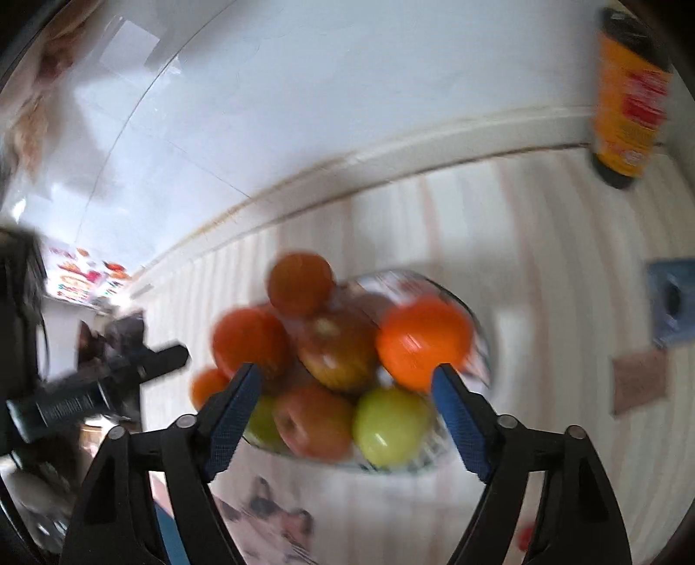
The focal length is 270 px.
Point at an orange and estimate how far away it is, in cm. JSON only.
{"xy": [423, 334], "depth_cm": 15.2}
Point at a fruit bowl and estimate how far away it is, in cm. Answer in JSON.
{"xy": [375, 293], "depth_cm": 22.1}
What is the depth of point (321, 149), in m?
0.238
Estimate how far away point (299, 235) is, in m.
0.310
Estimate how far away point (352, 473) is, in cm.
21.0
